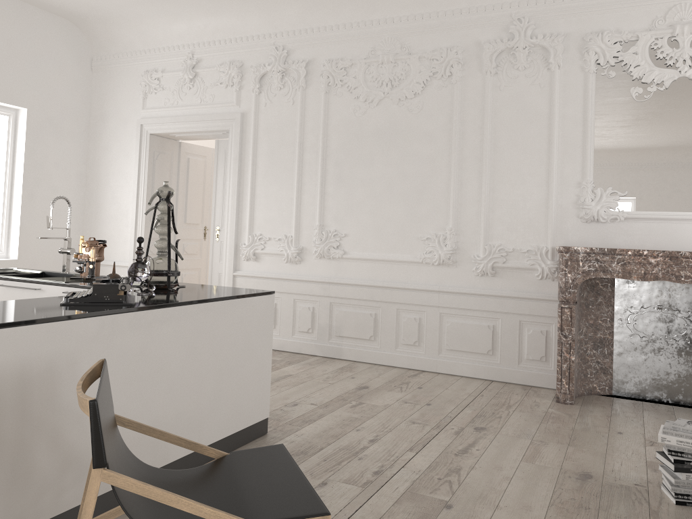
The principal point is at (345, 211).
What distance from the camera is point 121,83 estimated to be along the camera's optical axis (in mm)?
7602

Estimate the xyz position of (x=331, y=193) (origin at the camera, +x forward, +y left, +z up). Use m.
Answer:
(6.22, 0.15, 0.19)

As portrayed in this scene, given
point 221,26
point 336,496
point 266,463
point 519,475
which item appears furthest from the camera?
point 221,26

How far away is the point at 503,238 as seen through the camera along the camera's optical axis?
5.43 m

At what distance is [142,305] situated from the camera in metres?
2.77

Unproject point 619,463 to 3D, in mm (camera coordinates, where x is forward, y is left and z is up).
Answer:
(3460, -1583, -1457)

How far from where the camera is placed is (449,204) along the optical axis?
18.6ft

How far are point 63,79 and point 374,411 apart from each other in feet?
19.0

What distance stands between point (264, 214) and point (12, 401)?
445cm

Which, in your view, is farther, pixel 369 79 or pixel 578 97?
pixel 369 79

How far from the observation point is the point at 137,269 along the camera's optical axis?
3308 millimetres

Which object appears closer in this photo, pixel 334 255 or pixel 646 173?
pixel 646 173

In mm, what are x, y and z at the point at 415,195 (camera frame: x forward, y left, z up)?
(5822, -675, 157)

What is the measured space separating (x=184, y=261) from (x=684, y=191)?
5864mm

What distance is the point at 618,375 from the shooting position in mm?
5061

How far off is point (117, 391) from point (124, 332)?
0.26 metres

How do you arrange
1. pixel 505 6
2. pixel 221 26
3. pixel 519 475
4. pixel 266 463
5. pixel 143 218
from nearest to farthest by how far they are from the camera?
pixel 266 463 < pixel 519 475 < pixel 505 6 < pixel 221 26 < pixel 143 218

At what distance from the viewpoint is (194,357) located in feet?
10.1

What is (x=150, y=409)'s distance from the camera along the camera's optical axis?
2802 mm

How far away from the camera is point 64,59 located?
746cm

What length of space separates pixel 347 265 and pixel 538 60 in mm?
2667

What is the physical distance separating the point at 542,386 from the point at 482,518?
2.73 m

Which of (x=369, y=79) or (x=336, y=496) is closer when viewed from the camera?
(x=336, y=496)
